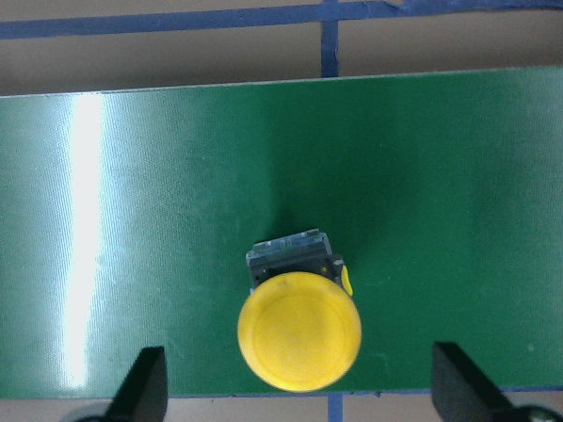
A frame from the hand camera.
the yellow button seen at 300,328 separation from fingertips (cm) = 1.7
